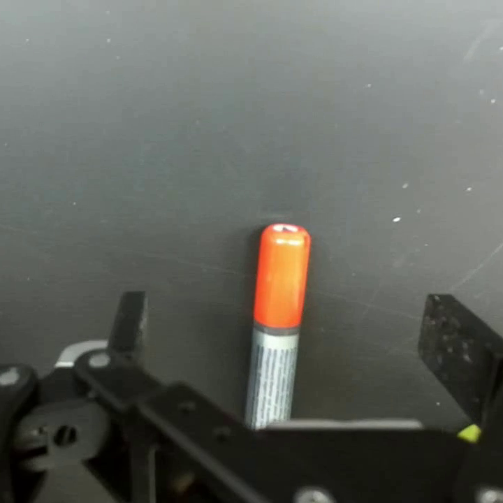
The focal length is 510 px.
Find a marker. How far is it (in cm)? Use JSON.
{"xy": [283, 253], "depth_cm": 18.4}
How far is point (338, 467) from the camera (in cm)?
8.5
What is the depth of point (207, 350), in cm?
21.2
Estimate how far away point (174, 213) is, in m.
0.20
